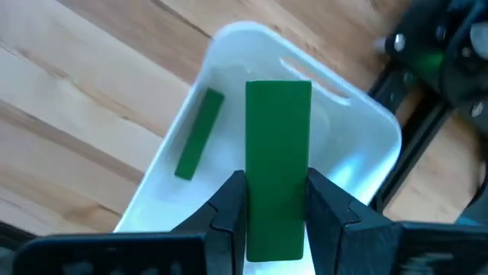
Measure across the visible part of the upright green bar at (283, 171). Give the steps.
Real size ≈ 2.3 cm
Endpoints: (245, 171), (307, 171)
Size in the image = 307 - 245 = 62 px
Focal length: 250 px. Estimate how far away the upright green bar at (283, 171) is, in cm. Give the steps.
Distance = focal length · real size / size in the image = 250 · 2.3 / 62 = 9.3 cm
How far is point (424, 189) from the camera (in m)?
0.273
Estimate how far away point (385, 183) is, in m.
0.241
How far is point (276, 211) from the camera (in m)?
0.094
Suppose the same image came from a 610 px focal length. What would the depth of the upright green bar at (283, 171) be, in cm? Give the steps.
Distance = focal length · real size / size in the image = 610 · 2.3 / 62 = 22.6 cm
